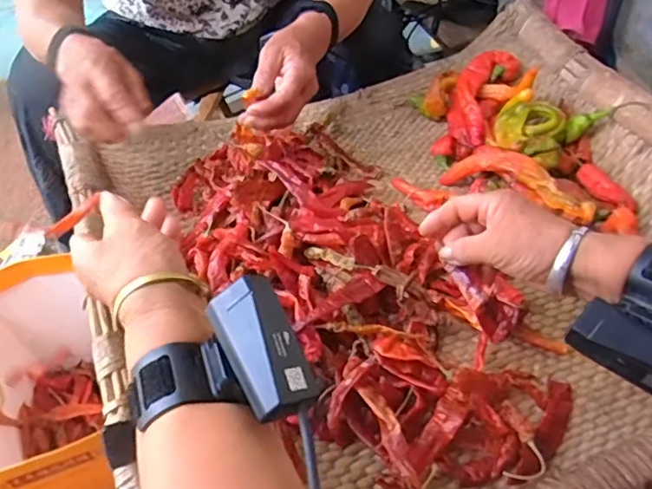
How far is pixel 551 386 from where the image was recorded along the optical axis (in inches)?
17.55

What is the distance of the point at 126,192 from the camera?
613 millimetres

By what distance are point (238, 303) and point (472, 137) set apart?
0.462 meters

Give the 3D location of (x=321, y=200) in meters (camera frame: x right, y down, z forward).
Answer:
(-0.005, -0.046, 0.581)

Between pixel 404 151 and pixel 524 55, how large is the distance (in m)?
0.216

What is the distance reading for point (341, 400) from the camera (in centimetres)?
42.8

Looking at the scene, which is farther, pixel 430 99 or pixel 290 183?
pixel 430 99

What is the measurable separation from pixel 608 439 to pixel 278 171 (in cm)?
38.3

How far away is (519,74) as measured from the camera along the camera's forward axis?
735 millimetres

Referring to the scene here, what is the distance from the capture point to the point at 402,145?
0.709m

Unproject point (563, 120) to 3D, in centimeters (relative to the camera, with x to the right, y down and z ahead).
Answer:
(26.0, -13.5, 61.3)

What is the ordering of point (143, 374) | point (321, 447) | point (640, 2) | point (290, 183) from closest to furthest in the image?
point (143, 374) → point (321, 447) → point (290, 183) → point (640, 2)

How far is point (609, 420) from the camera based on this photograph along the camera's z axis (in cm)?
44.0

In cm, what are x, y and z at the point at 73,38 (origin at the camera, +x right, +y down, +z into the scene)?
(-27.6, -22.5, 61.0)

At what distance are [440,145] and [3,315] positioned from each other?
0.601 meters

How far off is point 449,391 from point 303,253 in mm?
193

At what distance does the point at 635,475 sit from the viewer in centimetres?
30.7

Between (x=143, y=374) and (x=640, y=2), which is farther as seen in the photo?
(x=640, y=2)

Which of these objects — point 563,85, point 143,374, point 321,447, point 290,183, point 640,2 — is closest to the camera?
point 143,374

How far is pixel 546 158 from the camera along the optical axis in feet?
1.941

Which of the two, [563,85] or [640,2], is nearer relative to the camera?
[563,85]

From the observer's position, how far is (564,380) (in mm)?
465

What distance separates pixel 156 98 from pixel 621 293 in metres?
0.806
